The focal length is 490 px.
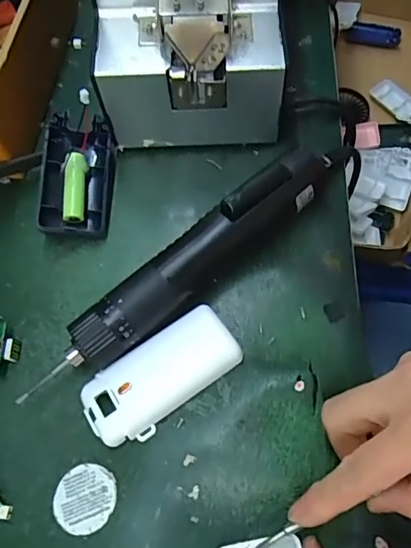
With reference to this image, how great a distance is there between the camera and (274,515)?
10.71 inches

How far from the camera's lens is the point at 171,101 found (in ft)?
1.060

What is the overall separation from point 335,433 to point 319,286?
101mm

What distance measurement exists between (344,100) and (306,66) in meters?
0.444

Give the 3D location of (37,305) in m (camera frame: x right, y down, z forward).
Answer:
(-0.109, 0.020, 0.330)

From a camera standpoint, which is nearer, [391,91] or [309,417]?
[309,417]

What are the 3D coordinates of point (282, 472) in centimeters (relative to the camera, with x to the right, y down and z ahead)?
(4.3, 11.0, 27.7)

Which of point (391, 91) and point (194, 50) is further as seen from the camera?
point (391, 91)

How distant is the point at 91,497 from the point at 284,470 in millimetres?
107

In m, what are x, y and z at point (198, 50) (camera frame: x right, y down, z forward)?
(-0.004, -0.141, 0.300)

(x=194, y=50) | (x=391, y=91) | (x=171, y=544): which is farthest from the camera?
(x=391, y=91)

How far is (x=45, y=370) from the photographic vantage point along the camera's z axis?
12.38 inches

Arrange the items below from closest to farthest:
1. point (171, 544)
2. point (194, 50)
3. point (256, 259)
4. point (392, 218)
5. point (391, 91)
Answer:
1. point (171, 544)
2. point (194, 50)
3. point (256, 259)
4. point (392, 218)
5. point (391, 91)

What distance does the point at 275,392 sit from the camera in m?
0.287

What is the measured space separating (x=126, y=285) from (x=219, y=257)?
0.061 metres

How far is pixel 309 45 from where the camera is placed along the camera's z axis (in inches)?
16.25

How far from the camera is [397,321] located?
1.576 ft

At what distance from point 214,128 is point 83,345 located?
176mm

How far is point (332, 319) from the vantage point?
0.314 metres

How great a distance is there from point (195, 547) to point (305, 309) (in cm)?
14.8

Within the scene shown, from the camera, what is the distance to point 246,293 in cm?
32.4

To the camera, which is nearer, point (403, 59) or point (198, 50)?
point (198, 50)

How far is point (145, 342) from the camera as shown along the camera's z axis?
298mm
